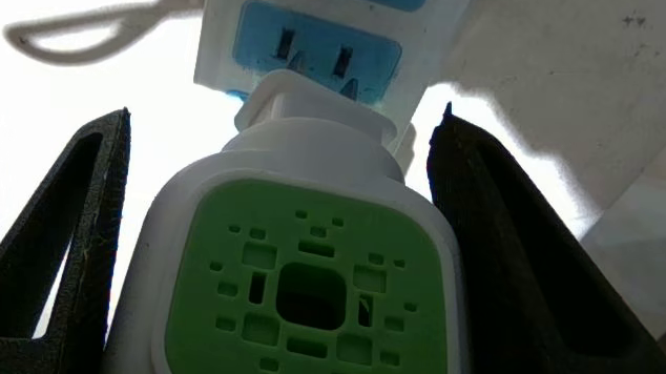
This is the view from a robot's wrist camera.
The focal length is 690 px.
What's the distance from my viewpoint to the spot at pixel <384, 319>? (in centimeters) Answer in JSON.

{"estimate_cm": 9}

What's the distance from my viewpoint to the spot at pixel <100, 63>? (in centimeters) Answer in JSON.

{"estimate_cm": 20}

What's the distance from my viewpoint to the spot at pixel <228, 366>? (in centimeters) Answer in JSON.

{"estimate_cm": 8}

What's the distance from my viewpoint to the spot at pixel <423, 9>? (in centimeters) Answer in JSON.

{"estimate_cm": 14}

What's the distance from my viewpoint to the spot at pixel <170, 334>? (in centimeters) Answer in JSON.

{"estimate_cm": 8}

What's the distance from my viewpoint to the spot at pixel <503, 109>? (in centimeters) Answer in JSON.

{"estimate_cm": 19}

